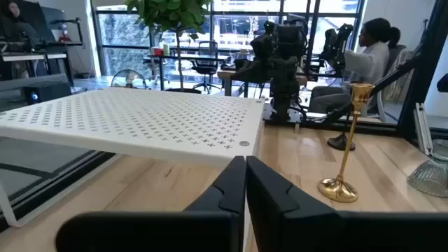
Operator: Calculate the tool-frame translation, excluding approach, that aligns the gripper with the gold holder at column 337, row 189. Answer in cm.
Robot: Right 19 centimeters; down 18 centimeters.
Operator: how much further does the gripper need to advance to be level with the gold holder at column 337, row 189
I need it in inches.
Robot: 10 inches.
